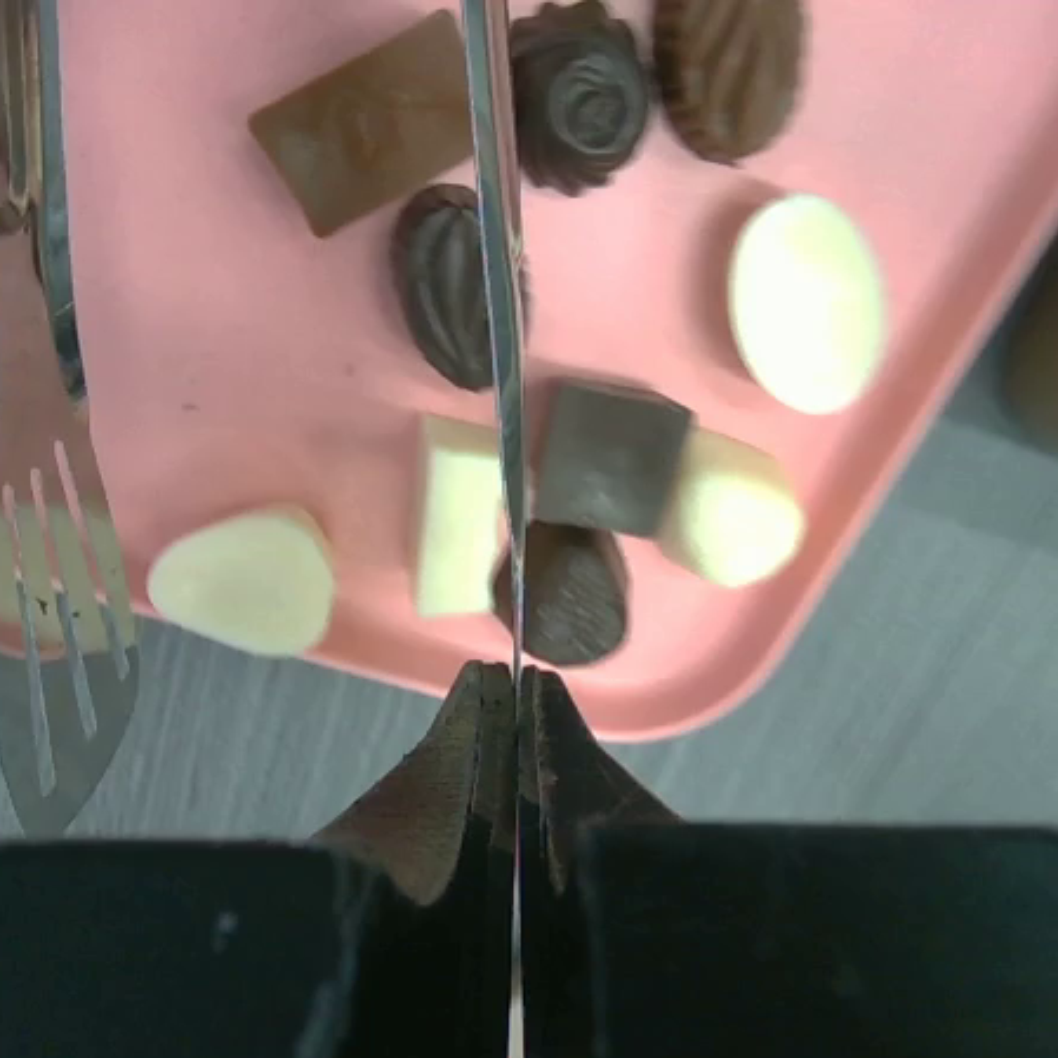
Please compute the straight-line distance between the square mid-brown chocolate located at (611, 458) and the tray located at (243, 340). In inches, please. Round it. Around 3 inches.
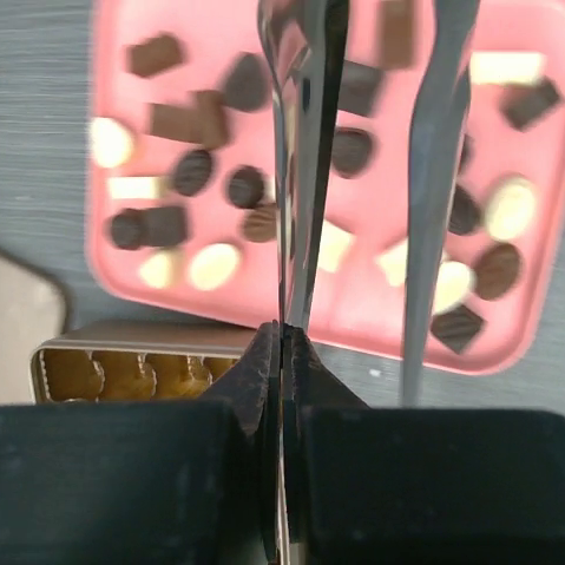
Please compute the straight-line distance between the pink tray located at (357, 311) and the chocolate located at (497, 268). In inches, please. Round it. Around 3 inches.
